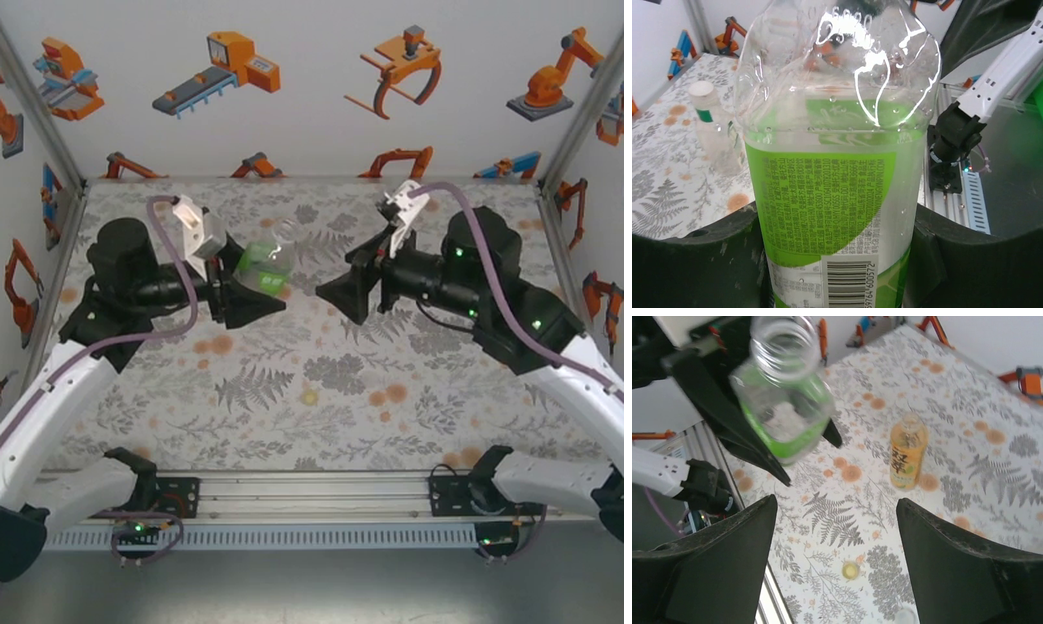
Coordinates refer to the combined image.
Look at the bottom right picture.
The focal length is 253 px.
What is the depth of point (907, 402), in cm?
67.0
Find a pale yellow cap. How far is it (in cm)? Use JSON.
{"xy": [850, 570], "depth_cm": 49.1}
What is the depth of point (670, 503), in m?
0.65
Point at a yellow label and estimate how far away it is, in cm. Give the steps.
Location: (907, 454)
Opposite edges: (890, 465), (920, 467)
Apparent size = sqrt((920 - 890)^2 + (467 - 465)^2) = 30 px
True size: about 5.4 cm
Distance from the camera = focal length * true size / apparent size = 253 * 5.4 / 30 = 45.5 cm
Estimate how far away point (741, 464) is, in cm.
66.6
